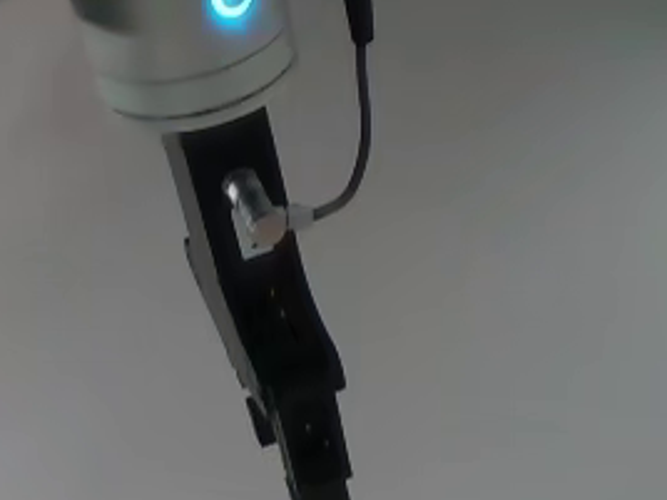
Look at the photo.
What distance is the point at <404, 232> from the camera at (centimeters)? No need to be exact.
around 73 centimeters

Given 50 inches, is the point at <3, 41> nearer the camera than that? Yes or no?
yes

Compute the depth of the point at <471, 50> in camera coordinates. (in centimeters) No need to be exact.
around 78 centimeters

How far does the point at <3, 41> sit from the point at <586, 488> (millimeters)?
around 518 millimeters

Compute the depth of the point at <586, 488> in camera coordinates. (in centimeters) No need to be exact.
around 60 centimeters

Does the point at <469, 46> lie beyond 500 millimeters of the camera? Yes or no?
yes

